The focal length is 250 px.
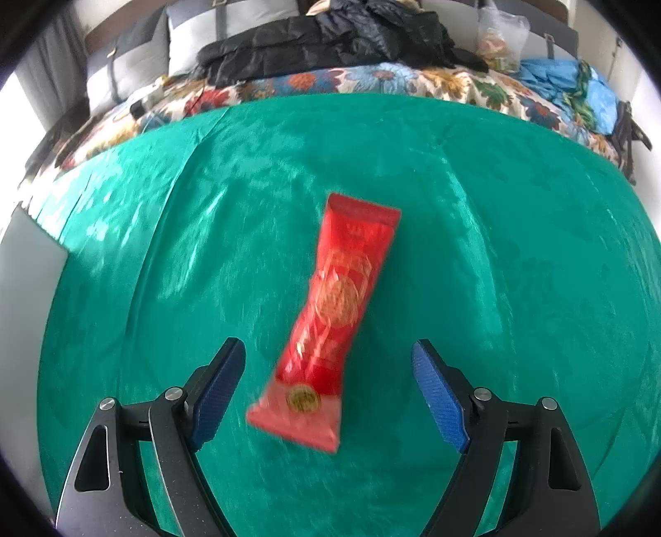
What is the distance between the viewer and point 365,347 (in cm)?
12.1

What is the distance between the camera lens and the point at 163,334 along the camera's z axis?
0.130m

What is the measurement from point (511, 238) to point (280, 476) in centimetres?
19.9

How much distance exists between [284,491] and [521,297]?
0.170 metres

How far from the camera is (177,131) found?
0.798ft

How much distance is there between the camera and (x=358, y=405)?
10.8 centimetres

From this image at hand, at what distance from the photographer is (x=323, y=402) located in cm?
9.7

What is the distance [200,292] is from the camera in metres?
0.141

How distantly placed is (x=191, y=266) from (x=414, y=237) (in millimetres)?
141

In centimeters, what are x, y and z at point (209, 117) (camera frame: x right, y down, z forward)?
(-14.5, -19.3, 24.7)

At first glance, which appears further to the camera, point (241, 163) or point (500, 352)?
point (241, 163)

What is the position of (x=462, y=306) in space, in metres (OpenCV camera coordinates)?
(0.074, 0.018, 0.125)

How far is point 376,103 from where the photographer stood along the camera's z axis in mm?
225

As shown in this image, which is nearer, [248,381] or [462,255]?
[248,381]

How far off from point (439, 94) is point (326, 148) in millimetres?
461

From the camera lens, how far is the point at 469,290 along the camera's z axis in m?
0.128

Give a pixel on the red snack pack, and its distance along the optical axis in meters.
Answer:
(335,314), 0.108 meters
